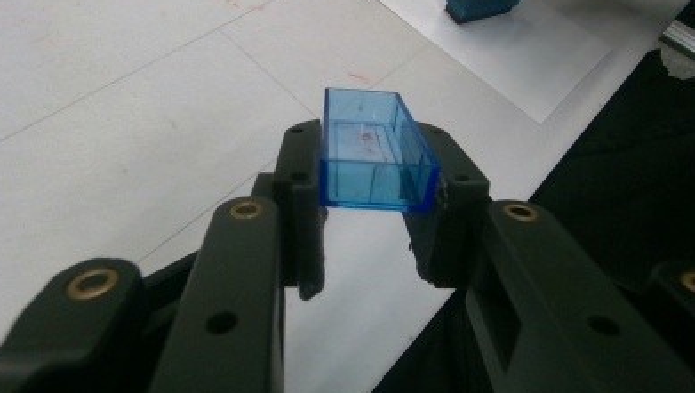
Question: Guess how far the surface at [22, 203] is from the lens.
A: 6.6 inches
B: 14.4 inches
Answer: A

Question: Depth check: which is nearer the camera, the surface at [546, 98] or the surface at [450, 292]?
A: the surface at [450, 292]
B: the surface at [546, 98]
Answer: A

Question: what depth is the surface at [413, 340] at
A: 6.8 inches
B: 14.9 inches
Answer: A

